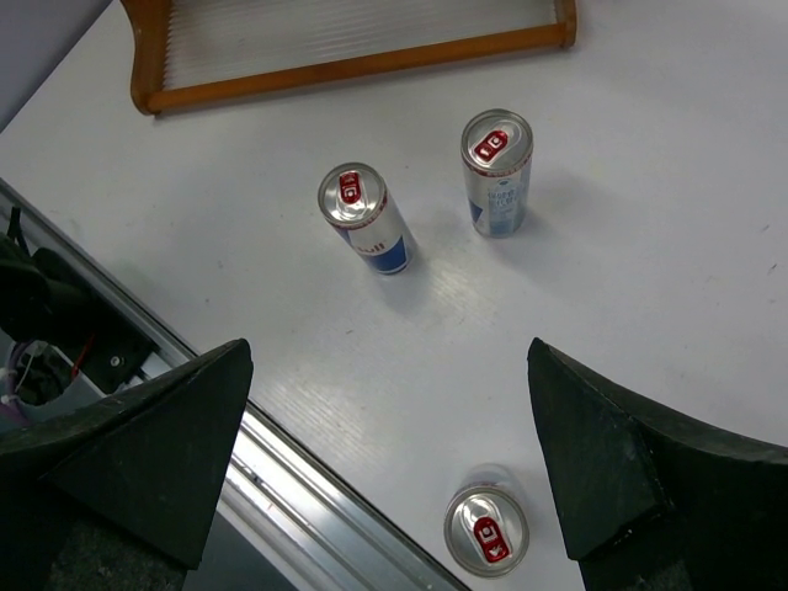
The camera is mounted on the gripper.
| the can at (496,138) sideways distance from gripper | 7.0 cm to the right. |
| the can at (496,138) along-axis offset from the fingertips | 22.6 cm. |
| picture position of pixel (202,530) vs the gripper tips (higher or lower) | Lower. |
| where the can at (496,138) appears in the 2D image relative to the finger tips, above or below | Above. |
